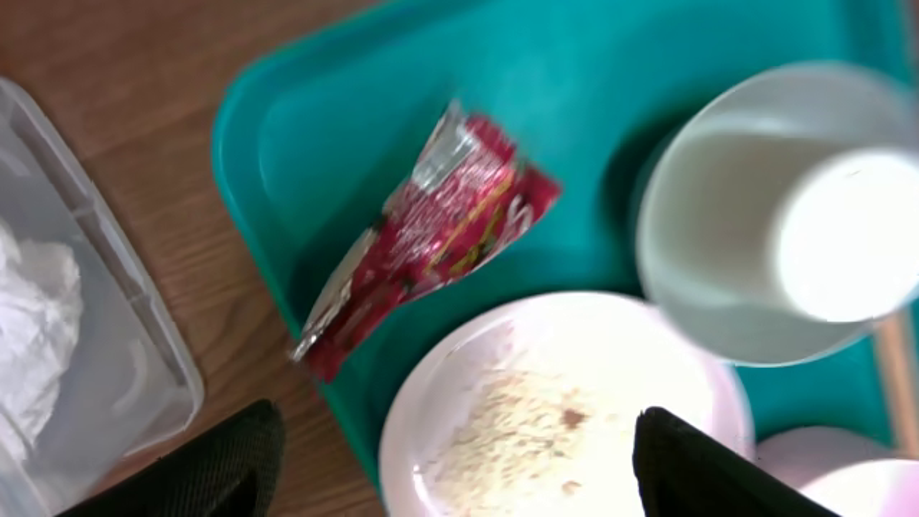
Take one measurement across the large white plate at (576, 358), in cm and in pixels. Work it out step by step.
Actual size ~ 17.8 cm
Opposite edges: (392, 404), (745, 404)
Size in pixels = 745 - 392 = 353 px
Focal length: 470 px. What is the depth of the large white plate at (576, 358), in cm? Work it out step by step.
Distance from the camera = focal length * actual size / size in pixels = 470 * 17.8 / 353 = 23.7 cm
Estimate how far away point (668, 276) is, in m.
0.196
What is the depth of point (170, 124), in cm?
21.7
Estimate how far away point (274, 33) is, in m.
0.210
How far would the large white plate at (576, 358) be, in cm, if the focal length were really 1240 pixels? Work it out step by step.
Distance from the camera = focal length * actual size / size in pixels = 1240 * 17.8 / 353 = 62.5 cm
